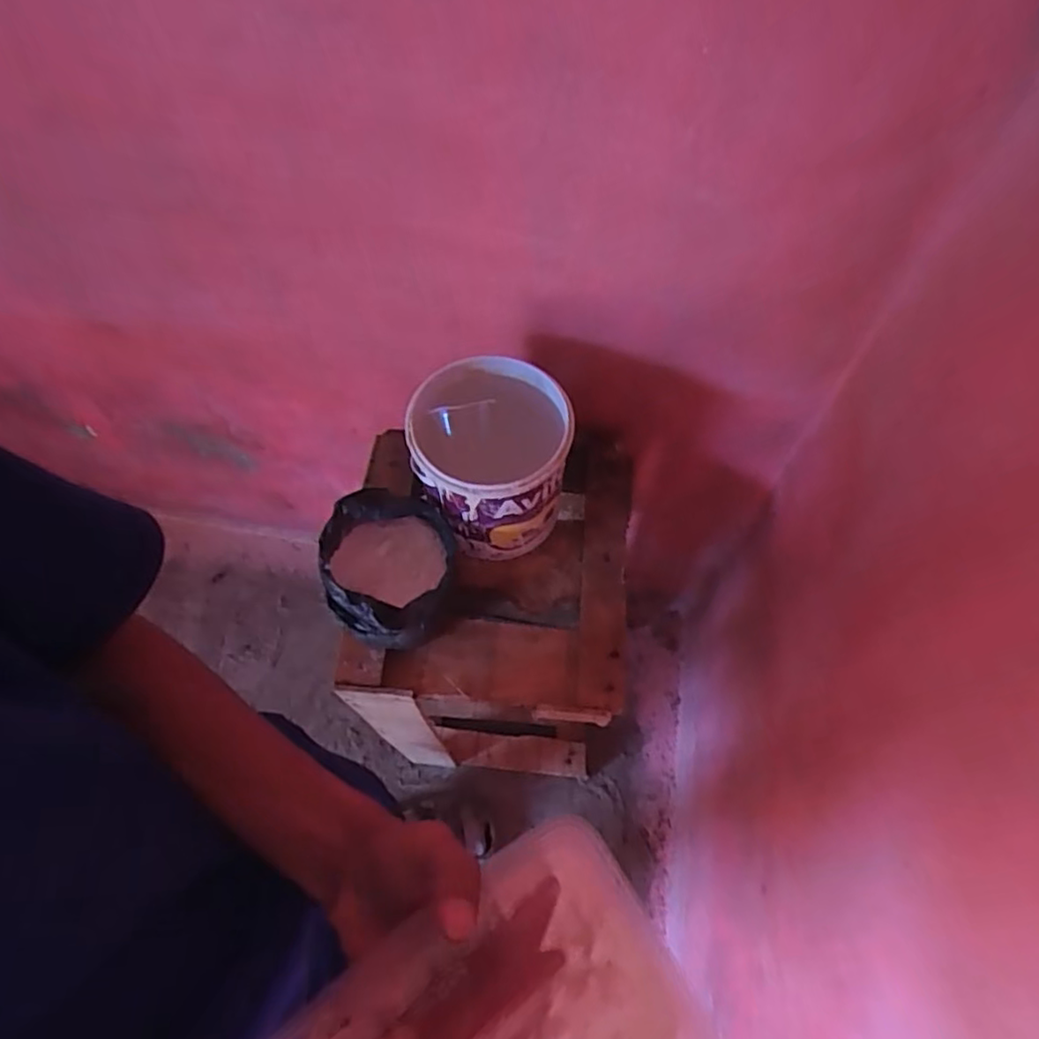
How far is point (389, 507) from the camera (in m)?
0.72
